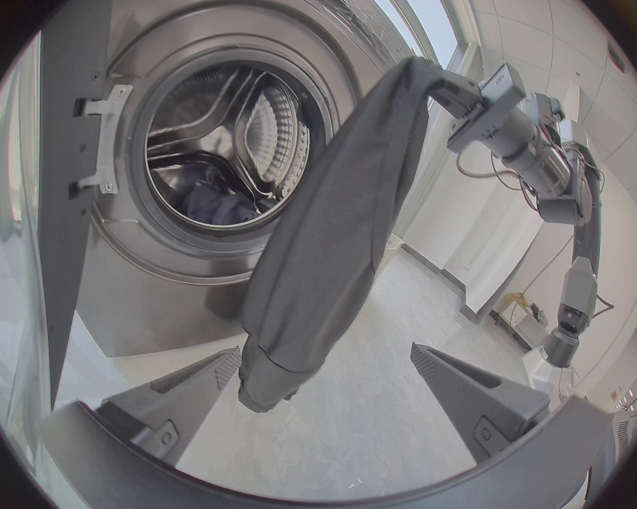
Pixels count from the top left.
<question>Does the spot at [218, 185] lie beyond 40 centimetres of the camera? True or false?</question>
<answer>True.</answer>
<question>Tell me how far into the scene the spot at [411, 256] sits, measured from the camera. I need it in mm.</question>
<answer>Roughly 2270 millimetres.</answer>
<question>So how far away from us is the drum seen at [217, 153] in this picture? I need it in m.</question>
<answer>Roughly 0.416 metres.</answer>
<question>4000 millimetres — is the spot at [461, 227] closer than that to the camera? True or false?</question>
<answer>True.</answer>
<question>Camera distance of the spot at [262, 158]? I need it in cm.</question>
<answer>Roughly 51.4 centimetres.</answer>
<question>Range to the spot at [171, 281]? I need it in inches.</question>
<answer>Roughly 10.2 inches.</answer>
